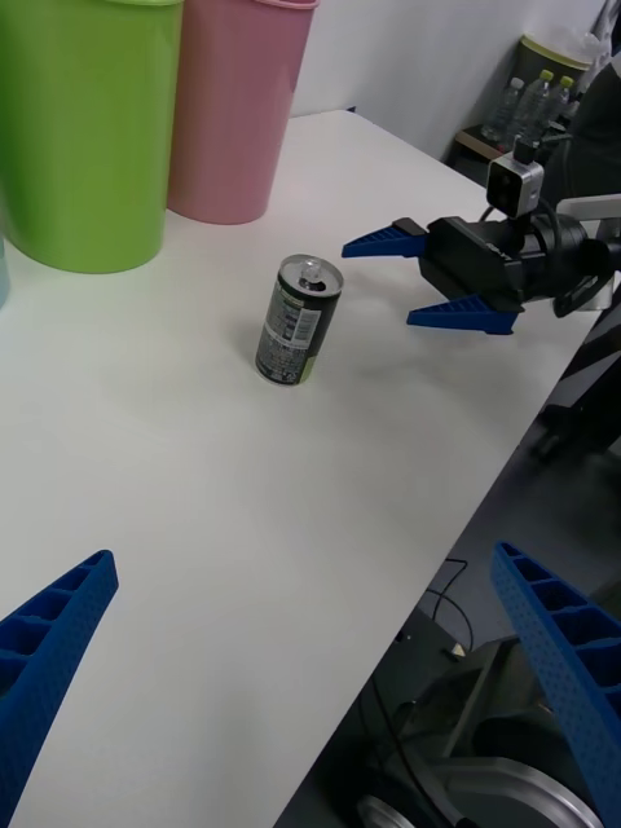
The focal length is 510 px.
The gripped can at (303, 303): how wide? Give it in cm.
4.9cm
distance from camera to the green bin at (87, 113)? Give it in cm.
37.5cm
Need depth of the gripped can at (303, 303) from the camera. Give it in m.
0.388m
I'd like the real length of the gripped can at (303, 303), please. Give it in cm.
11.0cm
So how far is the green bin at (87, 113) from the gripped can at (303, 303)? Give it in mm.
213mm
